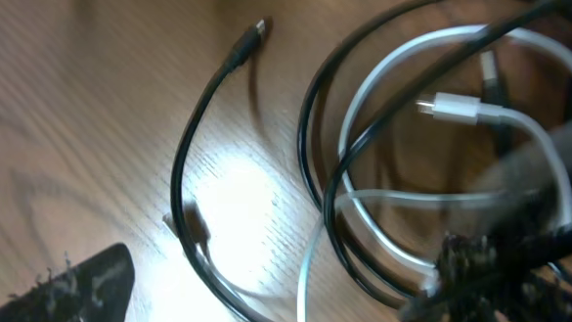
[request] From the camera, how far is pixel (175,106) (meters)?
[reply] About 0.178 meters.
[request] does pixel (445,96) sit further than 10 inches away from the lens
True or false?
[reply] False.
